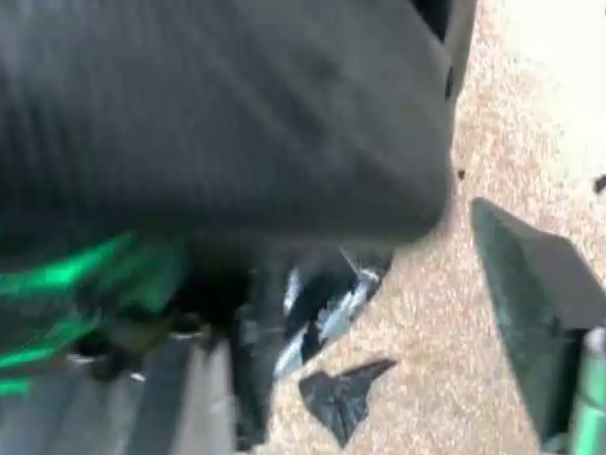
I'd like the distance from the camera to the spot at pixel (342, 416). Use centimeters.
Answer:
36.8cm
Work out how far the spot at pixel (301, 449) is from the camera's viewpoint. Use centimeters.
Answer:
37.0cm
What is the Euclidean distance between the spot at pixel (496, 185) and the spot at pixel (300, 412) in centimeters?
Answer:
20.0cm
